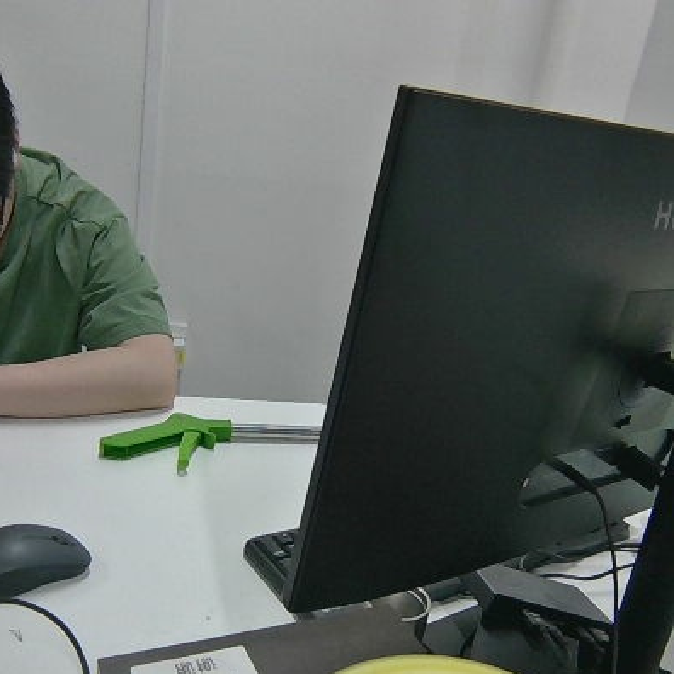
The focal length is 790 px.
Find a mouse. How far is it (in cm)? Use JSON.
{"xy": [11, 560], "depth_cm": 66.3}
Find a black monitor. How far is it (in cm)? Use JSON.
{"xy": [555, 259], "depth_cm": 46.2}
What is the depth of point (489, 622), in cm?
66.5
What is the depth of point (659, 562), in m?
0.565
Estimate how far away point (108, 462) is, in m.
0.890
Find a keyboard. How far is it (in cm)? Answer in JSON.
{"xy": [268, 552], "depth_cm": 75.4}
